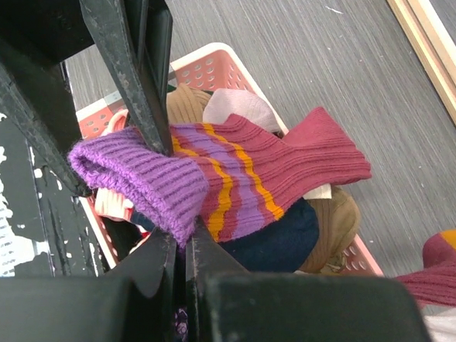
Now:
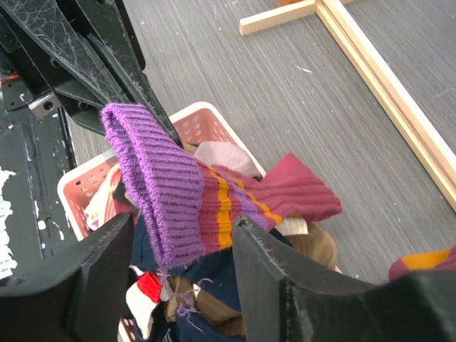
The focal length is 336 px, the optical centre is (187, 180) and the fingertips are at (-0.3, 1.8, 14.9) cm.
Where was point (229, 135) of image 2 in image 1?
[247, 82]
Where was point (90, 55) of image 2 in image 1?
out of view
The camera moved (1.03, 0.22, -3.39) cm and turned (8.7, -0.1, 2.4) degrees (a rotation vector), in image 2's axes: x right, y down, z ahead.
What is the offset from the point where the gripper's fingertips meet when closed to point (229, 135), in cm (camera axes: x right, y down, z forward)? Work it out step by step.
In image 1: (247, 82)
Lens distortion: small
With the camera's turn undone = (247, 82) rotated by (-8.7, 0.1, -2.4) degrees = (243, 133)
Disparity in x = 243 - 229 = 14 px
Pixels from centre = 243 - 187 = 56 px
Depth = (focal length * move right - pixels from centre * move ahead) / disparity = (336 * 1.03 - 56 * (-3.39)) / 14 = (346.08 - (-189.84)) / 14 = 535.92 / 14 = 38.3 cm
Right of the camera = (x - centre x) * depth / focal length = (229 - 187) * 38.3 / 336 = 4.8 cm
Down from the camera = (y - centre y) * depth / focal length = (135 - 180) * 38.3 / 336 = -5.1 cm
Offset = (right, down, depth) - fingertips = (4.8, -5.1, 38.3) - (-0.3, 1.8, 14.9) = (5.1, -6.9, 23.4) cm
Between the fingers? no
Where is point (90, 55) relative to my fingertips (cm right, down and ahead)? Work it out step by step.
In image 1: out of view, so can't triangulate
Depth ≈ 15.4 cm
Right of the camera = (x - centre x) * depth / focal length = (90 - 187) * 15.4 / 336 = -4.4 cm
Down from the camera = (y - centre y) * depth / focal length = (55 - 180) * 15.4 / 336 = -5.7 cm
Offset = (right, down, depth) - fingertips = (-4.4, -5.7, 15.4) - (-0.3, 1.8, 14.9) = (-4.1, -7.5, 0.5) cm
Between the fingers? no
